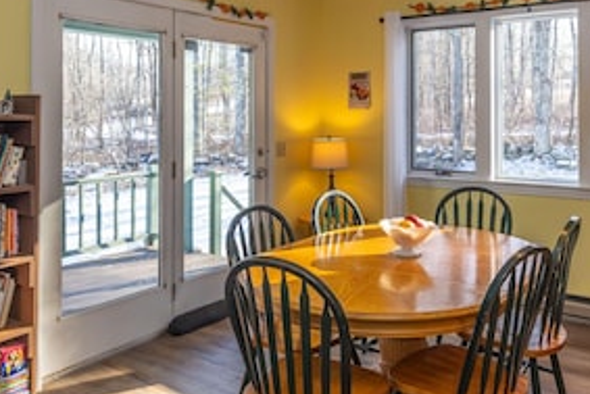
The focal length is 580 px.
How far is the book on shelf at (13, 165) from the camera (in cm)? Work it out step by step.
Edge pixels: (17, 145), (10, 186)
Real size ~ 18.7 cm
Size in the image = sqrt((17 - 10)**2 + (186 - 145)**2) = 42 px
Depth = focal length * real size / size in the image = 580 * 18.7 / 42 = 258.2 cm
